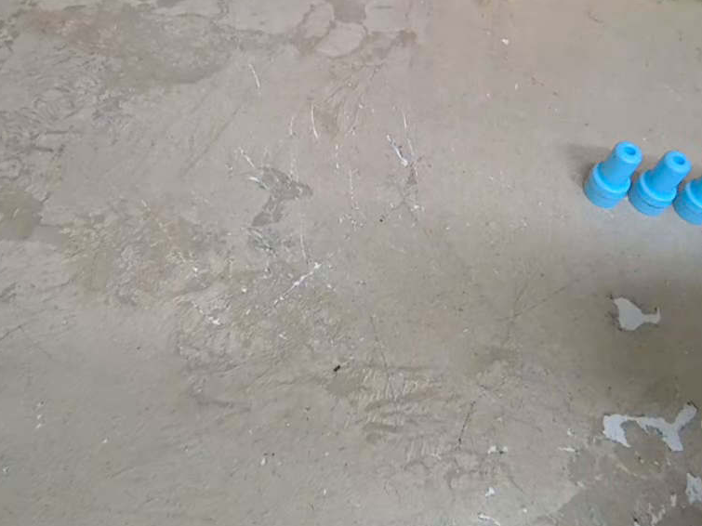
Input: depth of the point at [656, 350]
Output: 0.36 m
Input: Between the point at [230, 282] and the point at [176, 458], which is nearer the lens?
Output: the point at [176, 458]
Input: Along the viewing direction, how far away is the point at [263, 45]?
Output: 0.44 m
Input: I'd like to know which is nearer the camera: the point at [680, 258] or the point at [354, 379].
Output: the point at [354, 379]
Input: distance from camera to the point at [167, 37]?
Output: 0.43 m
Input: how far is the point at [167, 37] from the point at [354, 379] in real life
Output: 0.25 m
